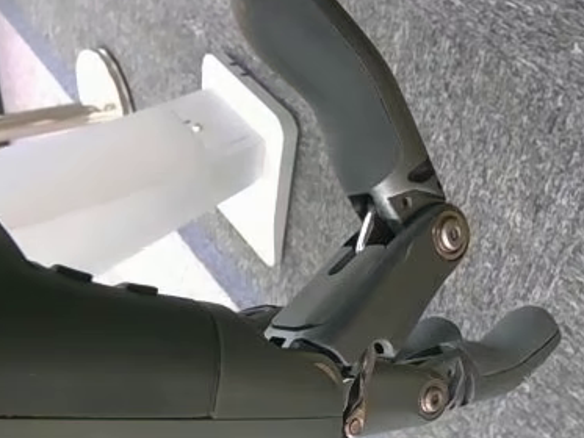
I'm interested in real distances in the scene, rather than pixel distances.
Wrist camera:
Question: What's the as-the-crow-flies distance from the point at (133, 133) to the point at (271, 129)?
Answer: 25.3 cm.

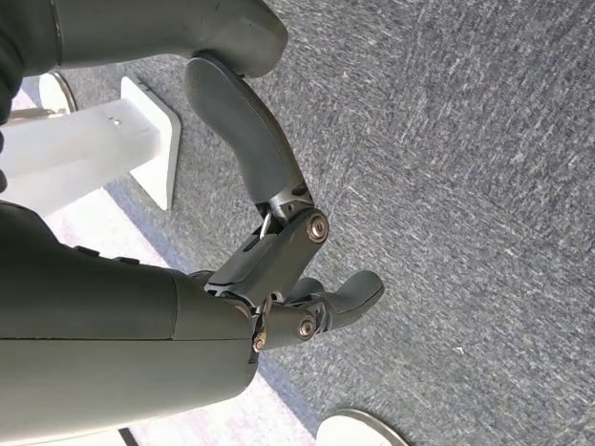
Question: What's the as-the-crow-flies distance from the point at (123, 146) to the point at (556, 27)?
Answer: 109.0 cm.

